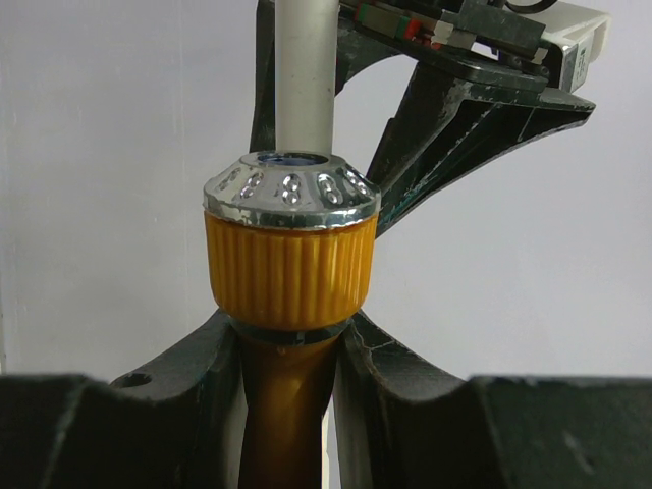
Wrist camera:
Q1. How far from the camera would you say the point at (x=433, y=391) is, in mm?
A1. about 67 millimetres

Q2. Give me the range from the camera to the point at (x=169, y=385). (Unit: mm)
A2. about 68 millimetres

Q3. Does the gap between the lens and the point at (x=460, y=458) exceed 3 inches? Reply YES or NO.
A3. NO

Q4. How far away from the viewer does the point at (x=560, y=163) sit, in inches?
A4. about 23.4 inches

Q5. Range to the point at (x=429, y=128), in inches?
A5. about 6.3 inches

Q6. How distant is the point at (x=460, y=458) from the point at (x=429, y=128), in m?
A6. about 0.136 metres

